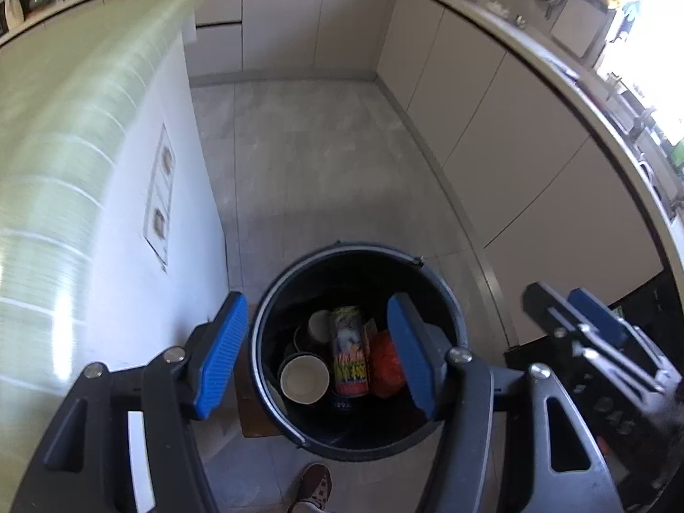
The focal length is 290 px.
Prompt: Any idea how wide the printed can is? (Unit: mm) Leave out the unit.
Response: 44

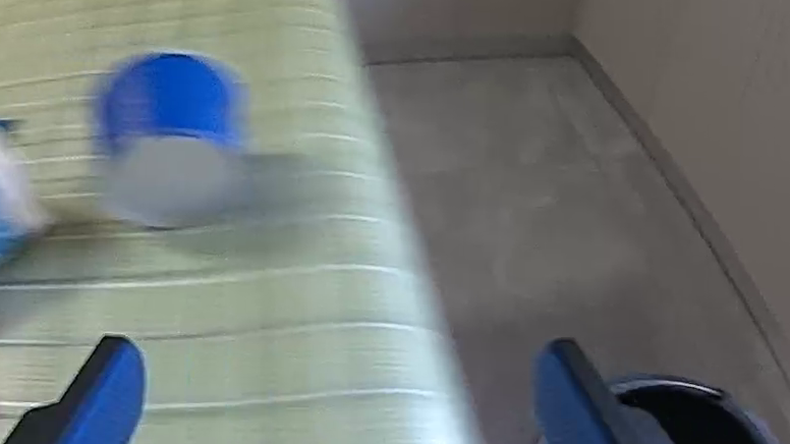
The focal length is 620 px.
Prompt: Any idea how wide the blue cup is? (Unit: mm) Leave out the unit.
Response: 71

